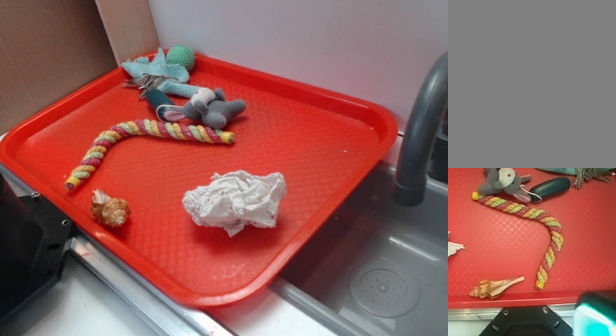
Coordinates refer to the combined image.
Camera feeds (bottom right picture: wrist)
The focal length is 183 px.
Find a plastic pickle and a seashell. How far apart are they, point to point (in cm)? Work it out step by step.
Plastic pickle: pixel (549, 187), depth ~ 29.5 cm
Seashell: pixel (496, 287), depth ~ 28.0 cm
Offset in the image plane ~ 18.2 cm
Depth offset = 29.5 - 28.0 = 1.5 cm
Straight-line distance = sqrt(offset in the image plane**2 + depth offset**2) = sqrt(18.2**2 + 1.5**2) = 18.3 cm
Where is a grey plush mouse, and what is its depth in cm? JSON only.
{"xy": [503, 180], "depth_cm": 28.0}
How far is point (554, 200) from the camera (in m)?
0.31
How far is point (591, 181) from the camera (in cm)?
31.1
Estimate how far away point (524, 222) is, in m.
0.31
